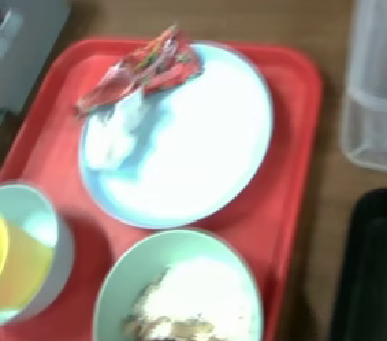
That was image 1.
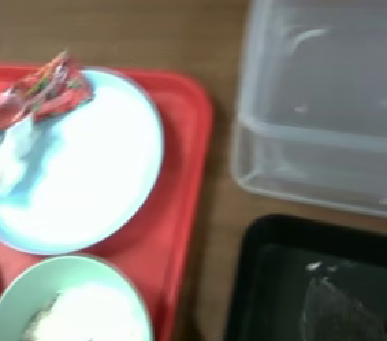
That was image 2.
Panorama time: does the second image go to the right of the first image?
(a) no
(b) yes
b
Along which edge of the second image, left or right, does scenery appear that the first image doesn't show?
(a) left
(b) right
b
